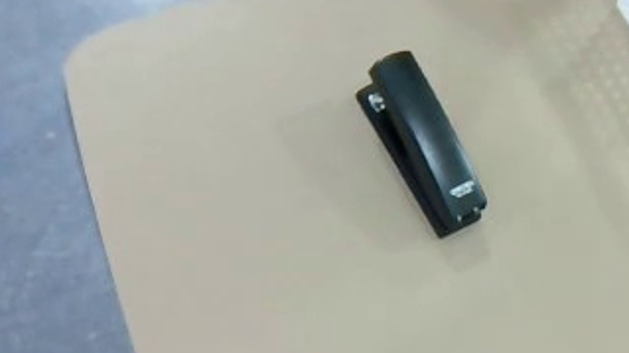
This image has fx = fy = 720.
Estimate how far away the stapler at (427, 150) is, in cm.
45.6
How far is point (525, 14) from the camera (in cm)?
53.9
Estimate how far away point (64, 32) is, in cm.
147.3
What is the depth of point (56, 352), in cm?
126.5
